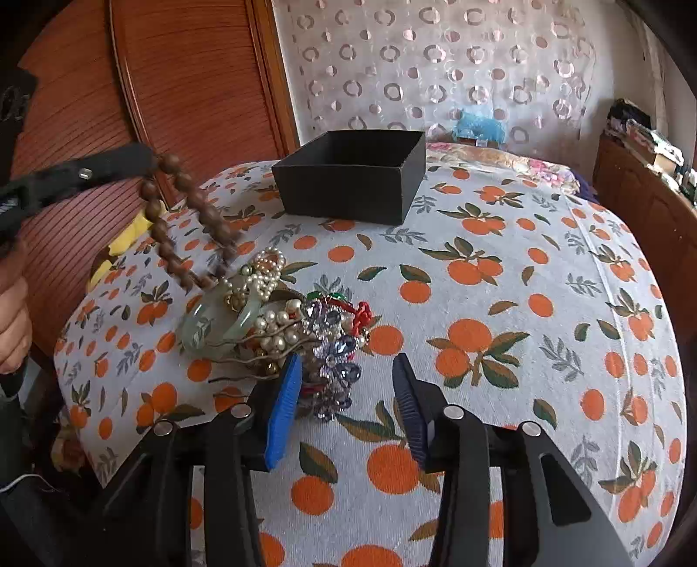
- estimated 3D distance, the point at (355, 121) to the point at (222, 385): 2.259 metres
- estimated 3D distance, the point at (413, 168) to the point at (379, 449): 0.228 metres
- estimated 3D distance, the point at (430, 90) to the point at (485, 297): 2.021 metres
